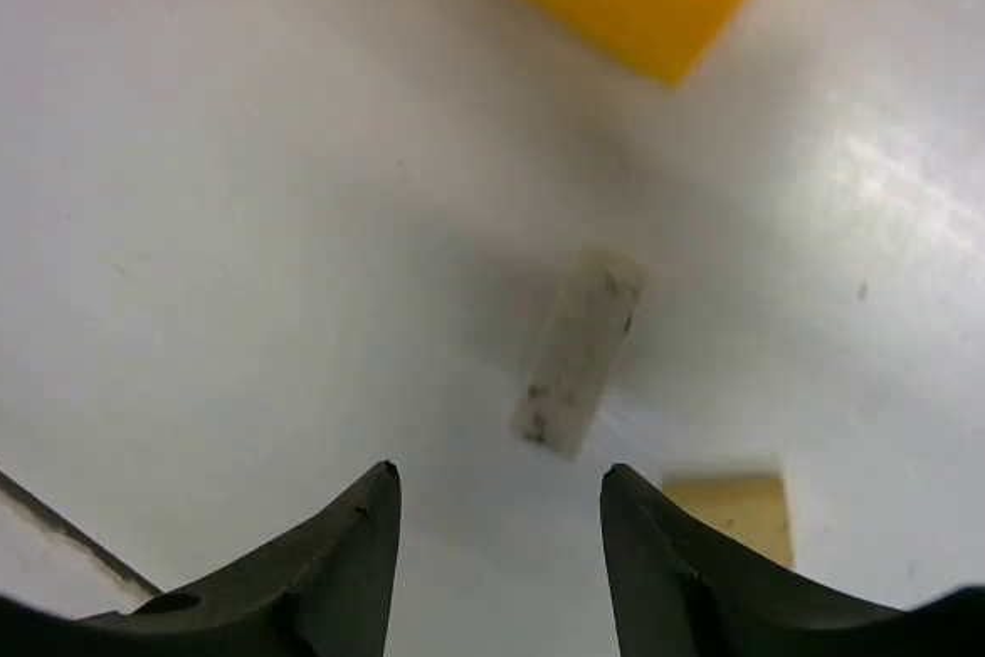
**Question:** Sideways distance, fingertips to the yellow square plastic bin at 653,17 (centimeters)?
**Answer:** The off-center distance of the yellow square plastic bin at 653,17 from the gripper centerline is 2.7 centimeters to the right.

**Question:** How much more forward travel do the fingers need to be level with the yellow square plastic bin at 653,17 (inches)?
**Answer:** In the pointing direction, the distance still to close between the jaws and the yellow square plastic bin at 653,17 is 1.6 inches.

